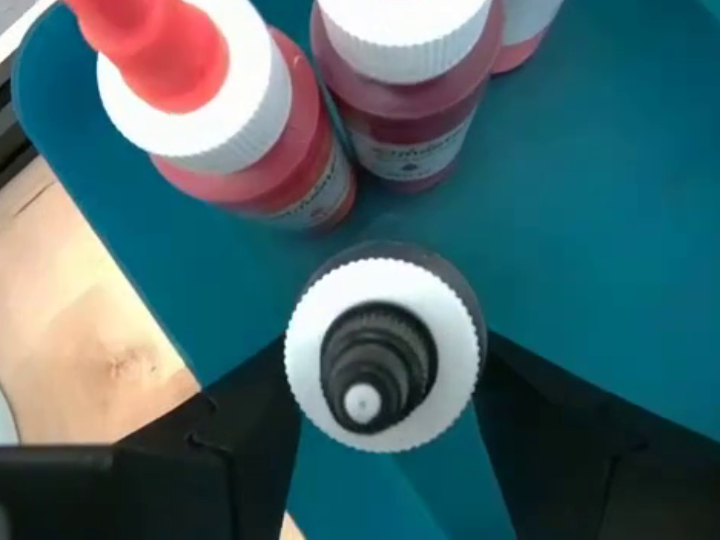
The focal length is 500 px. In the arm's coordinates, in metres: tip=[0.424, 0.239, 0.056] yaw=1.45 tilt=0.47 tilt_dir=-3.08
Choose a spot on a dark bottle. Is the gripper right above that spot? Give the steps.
Dark bottle: pixel (383, 353)
Going straight down, the gripper lands at: (391, 355)
Error right in the picture ≈ 0.000 m
Error up in the picture ≈ 0.003 m
Picture right, in the arm's axes = (cos(yaw), sin(yaw)) = (cos(1.45), sin(1.45)) = (0.121, 0.993)
Picture up, in the arm's axes = (-sin(yaw), cos(yaw)) = (-0.993, 0.121)
Move = error right × picture right + error up × picture up = 0.000 × (0.121, 0.993) + 0.003 × (-0.993, 0.121) = (-0.003, 0.000) m
Goal = tip + move = (0.424, 0.239) + (-0.003, 0.000) = (0.421, 0.239) m
Length of the move = √((-0.003)² + 0.000²) = 0.003 m
Lined up (within 0.02 m)? 0.003 < 0.02, so yes
